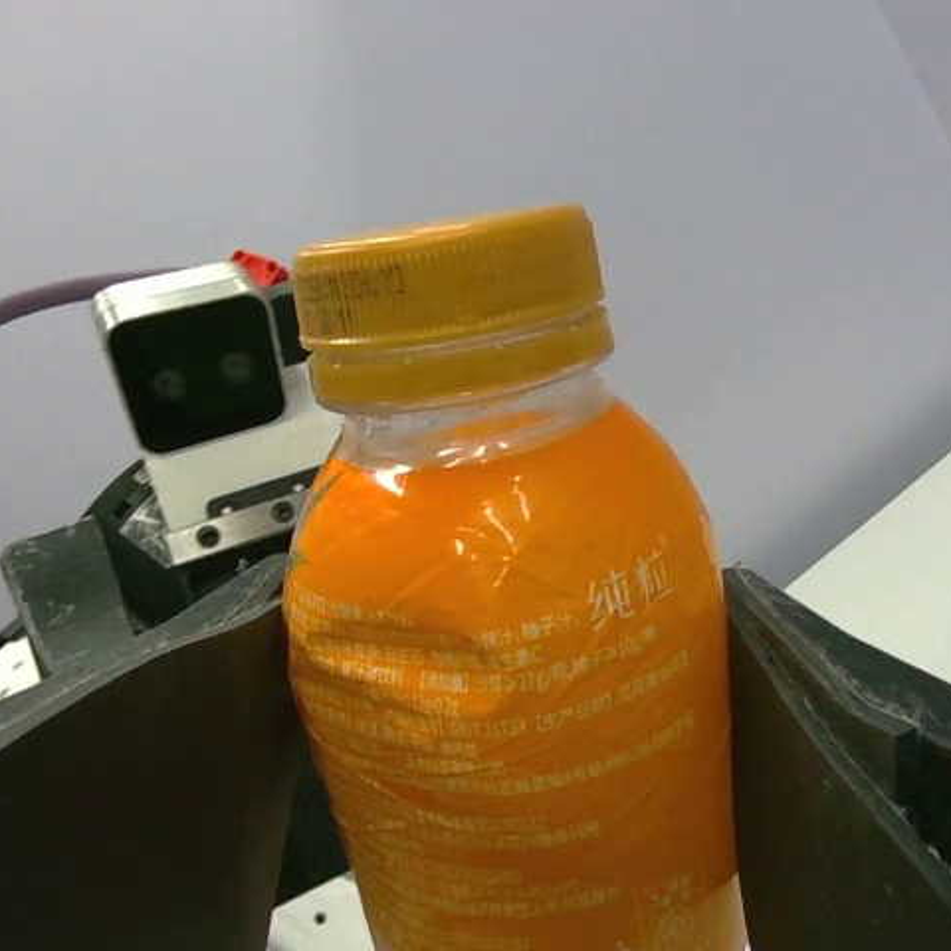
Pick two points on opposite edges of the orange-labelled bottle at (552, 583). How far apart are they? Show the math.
Real span ≈ 5.5 cm
Opposite edges: (287, 600), (718, 574)
Span in the image = √((718 − 287)² + (600 − 574)²) = 432 px
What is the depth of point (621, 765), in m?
0.101
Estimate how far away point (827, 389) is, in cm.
83.3
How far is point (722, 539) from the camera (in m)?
0.836
